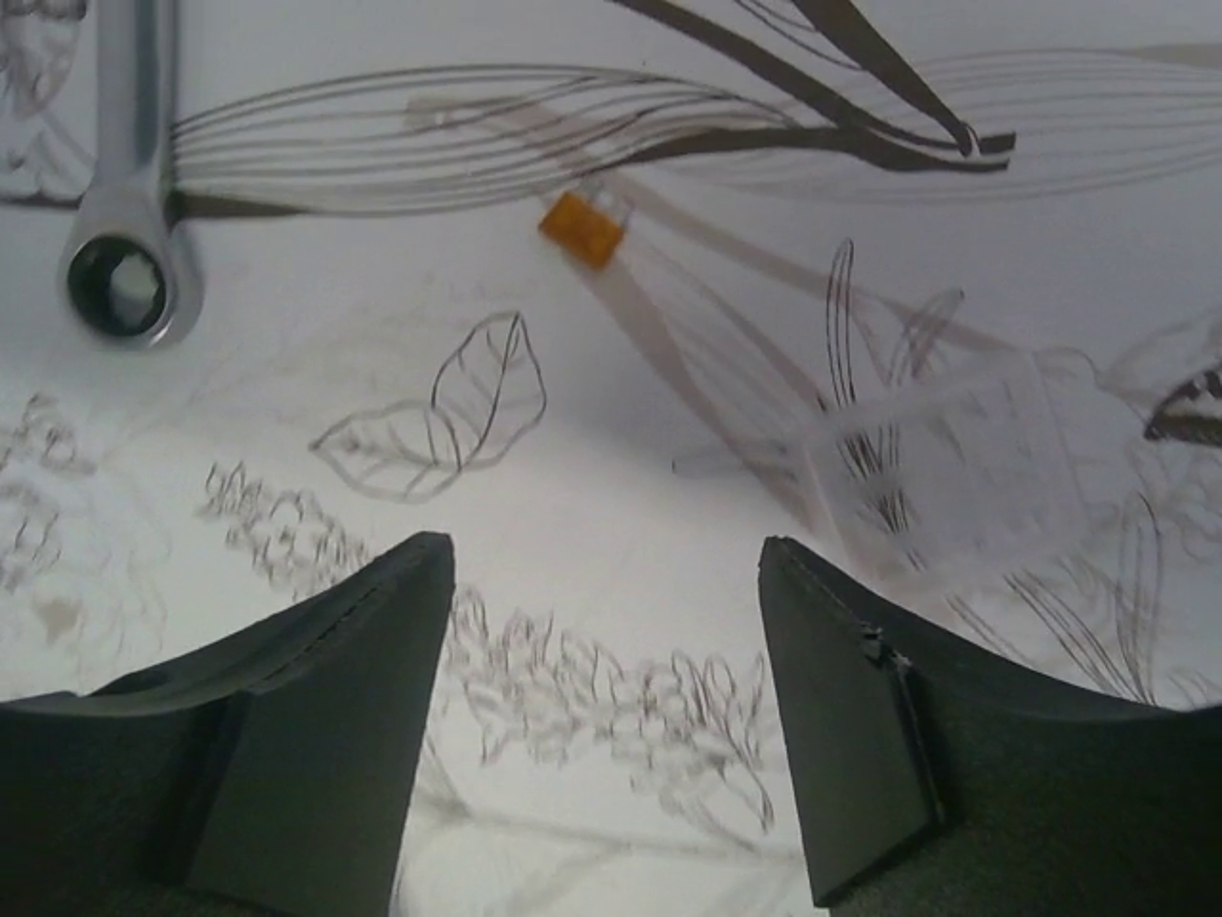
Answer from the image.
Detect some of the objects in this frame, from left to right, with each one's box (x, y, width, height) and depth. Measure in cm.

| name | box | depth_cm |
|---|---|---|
| metal wrench | [59, 0, 143, 348] | 19.6 |
| orange plastic connector | [538, 185, 92, 86] | 19.0 |
| clear plastic box | [802, 352, 286, 242] | 19.4 |

